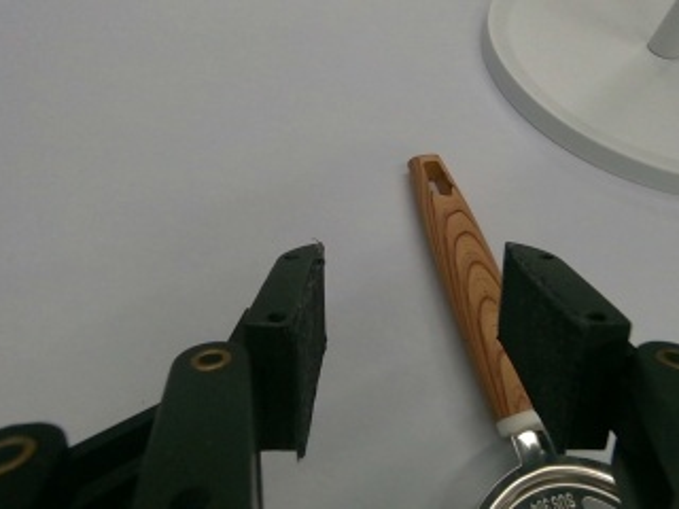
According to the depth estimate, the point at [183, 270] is 7.3 inches from the camera.
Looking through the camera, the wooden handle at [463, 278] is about 6.4 inches away.
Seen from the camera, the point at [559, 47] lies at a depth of 9.9 inches.
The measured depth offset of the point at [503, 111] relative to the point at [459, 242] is 2.6 inches.
